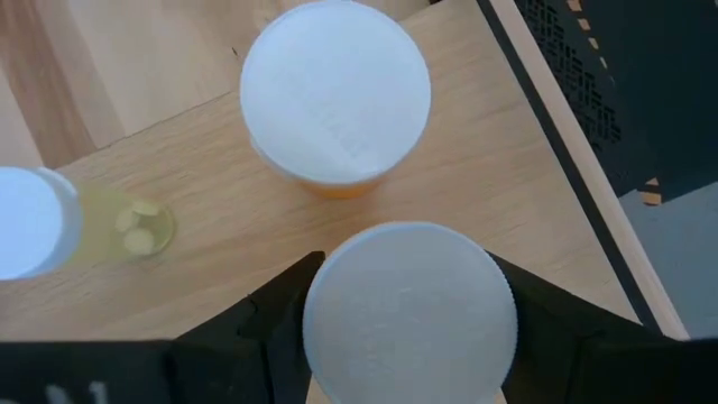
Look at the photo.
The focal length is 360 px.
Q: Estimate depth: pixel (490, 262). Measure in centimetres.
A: 9
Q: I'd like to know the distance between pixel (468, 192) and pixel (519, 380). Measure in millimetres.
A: 93
